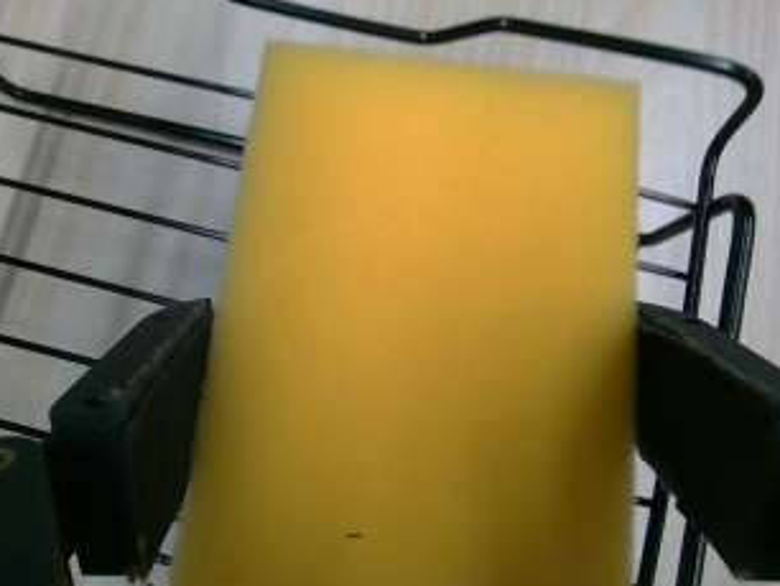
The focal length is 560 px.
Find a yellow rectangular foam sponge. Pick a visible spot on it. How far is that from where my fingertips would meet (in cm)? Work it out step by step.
Where the fingertips would meet: pixel (414, 335), depth ≈ 11.4 cm
Yellow rectangular foam sponge: pixel (426, 337), depth ≈ 9.5 cm
Ahead = object depth - fingertip depth = 9.5 - 11.4 = -1.9 cm
Right of the fingertips ≈ 0.1 cm
Down from the fingertips ≈ -0.1 cm
Total distance = √(ahead² + right² + down²) = √((-1.9)² + 0.1² + (-0.1)²) = 1.9 cm
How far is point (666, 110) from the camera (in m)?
0.171
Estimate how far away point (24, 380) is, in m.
0.151
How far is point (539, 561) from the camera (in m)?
0.089
